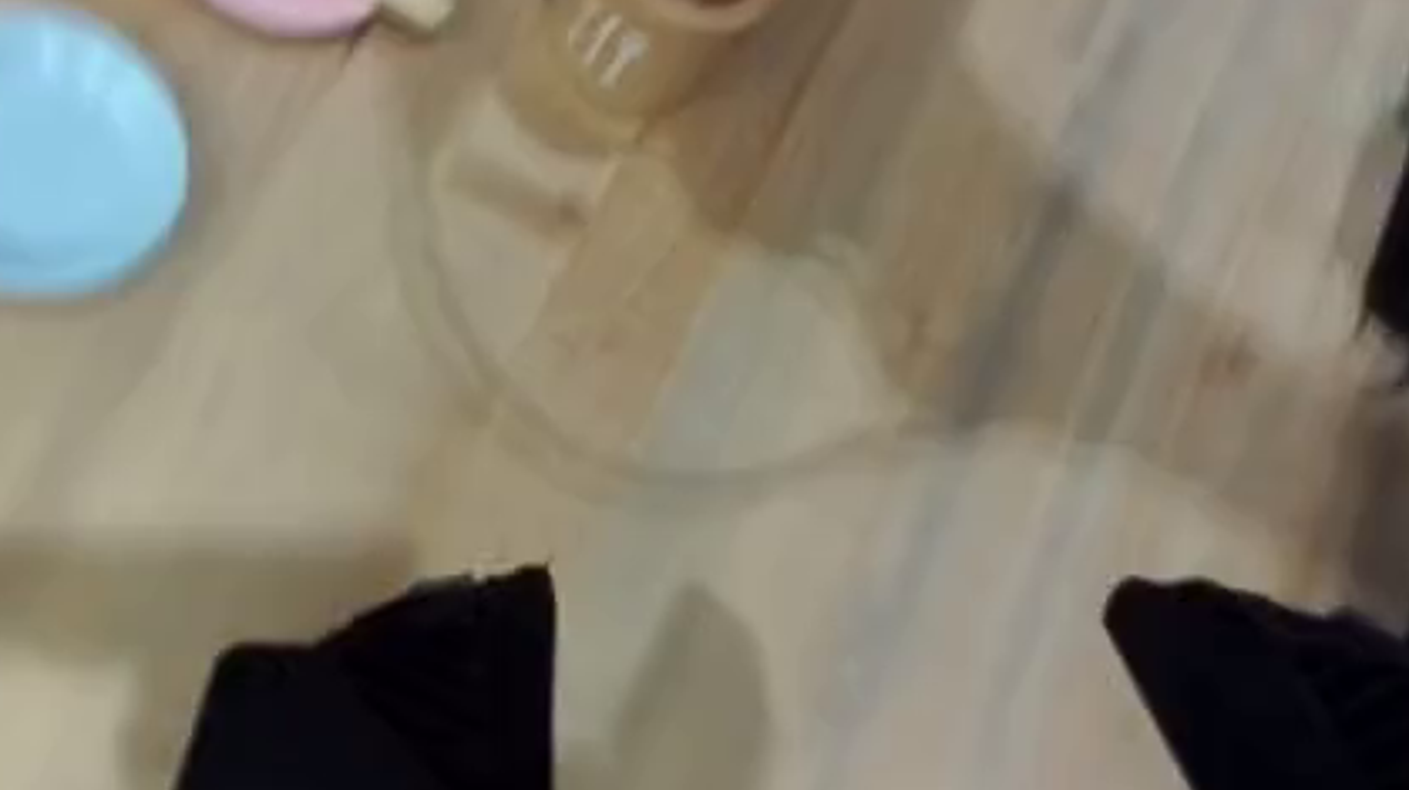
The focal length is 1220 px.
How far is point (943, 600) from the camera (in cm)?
41.8
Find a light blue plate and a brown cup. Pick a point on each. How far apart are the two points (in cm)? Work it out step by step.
Light blue plate: at (35, 132), depth ≈ 34.5 cm
Brown cup: at (623, 25), depth ≈ 36.2 cm
Offset across the image ≈ 17.1 cm
Depth offset = 36.2 - 34.5 = 1.7 cm
Total distance = √(offset across the image² + depth offset²) = √(17.1² + 1.7²) = 17.2 cm
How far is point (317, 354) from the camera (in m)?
0.37
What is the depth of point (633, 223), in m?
0.40
